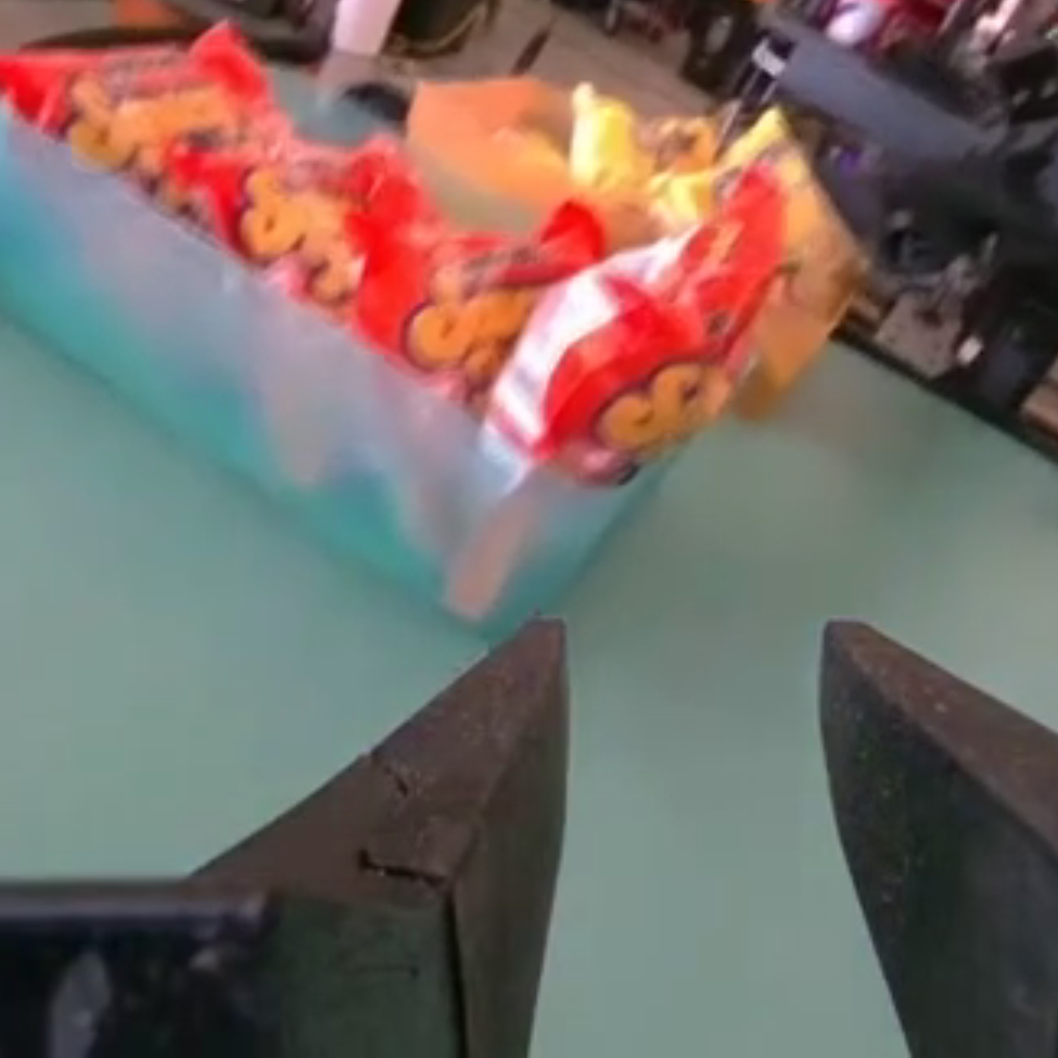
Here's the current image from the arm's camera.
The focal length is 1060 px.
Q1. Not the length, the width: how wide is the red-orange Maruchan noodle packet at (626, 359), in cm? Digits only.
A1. 5.6

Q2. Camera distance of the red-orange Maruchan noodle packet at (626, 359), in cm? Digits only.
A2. 28.0

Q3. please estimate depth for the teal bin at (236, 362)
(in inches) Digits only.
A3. 12.9

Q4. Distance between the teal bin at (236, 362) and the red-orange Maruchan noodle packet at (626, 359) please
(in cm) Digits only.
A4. 12.9

